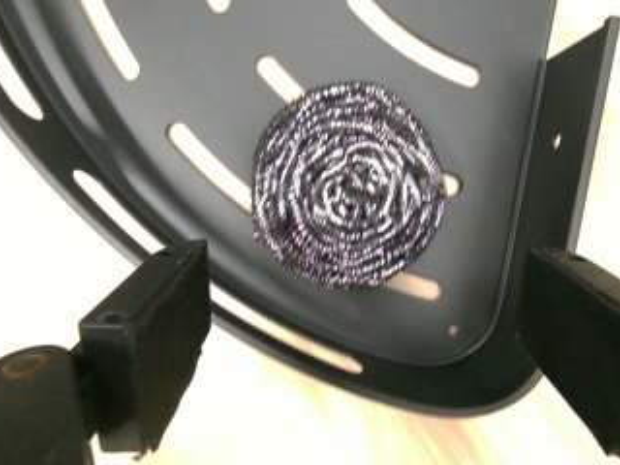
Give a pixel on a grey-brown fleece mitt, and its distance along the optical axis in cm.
No grey-brown fleece mitt in this image
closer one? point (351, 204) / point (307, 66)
point (351, 204)
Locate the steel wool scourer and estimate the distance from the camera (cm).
(349, 185), 12 cm
